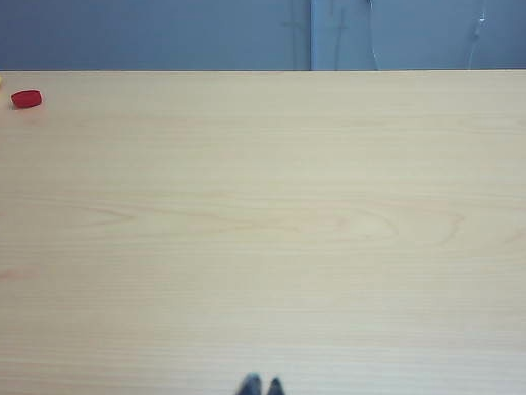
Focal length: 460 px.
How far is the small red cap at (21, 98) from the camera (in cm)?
55.2
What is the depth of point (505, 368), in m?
0.252
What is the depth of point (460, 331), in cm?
27.5
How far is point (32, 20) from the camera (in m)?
1.738
